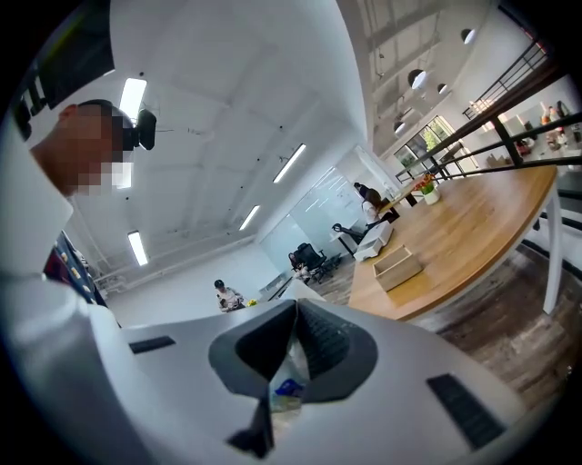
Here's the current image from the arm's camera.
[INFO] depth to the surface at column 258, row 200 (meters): 4.90
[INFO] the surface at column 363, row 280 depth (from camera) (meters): 0.65
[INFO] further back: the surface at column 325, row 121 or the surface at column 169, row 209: surface at column 325, row 121
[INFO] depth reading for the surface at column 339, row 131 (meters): 3.36
